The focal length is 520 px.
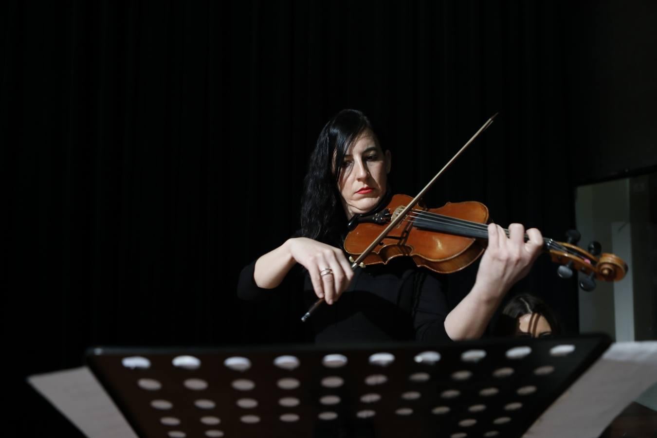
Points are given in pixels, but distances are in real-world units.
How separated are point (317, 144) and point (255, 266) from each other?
36 cm

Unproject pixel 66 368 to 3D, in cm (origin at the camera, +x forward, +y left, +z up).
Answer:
(162, 81, -46)

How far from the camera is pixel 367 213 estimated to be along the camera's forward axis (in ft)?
3.97

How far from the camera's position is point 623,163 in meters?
2.21

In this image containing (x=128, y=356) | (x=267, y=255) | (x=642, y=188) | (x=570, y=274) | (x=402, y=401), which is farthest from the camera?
(x=642, y=188)

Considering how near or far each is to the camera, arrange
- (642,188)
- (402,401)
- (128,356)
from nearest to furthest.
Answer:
(128,356) < (402,401) < (642,188)

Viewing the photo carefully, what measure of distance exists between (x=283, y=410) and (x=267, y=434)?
0.06 meters

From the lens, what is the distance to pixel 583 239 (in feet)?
7.34

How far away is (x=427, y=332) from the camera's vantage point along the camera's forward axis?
104cm

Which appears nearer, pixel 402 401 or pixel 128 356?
pixel 128 356

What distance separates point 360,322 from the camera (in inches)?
44.2

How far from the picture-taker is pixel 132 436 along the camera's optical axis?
630 mm

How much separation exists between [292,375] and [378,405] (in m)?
0.12

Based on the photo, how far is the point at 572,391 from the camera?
603mm

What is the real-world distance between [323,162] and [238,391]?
79 centimetres

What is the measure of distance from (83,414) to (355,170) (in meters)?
0.79

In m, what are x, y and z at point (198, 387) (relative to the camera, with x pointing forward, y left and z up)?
(0.54, 0.13, -0.17)

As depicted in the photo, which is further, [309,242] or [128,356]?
[309,242]

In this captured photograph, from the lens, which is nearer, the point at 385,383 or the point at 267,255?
the point at 385,383

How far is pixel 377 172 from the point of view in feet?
4.00

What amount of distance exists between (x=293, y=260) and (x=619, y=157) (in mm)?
1823

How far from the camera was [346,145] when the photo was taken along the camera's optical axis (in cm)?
122

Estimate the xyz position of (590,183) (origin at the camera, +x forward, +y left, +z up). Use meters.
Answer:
(2.27, -1.14, 0.15)
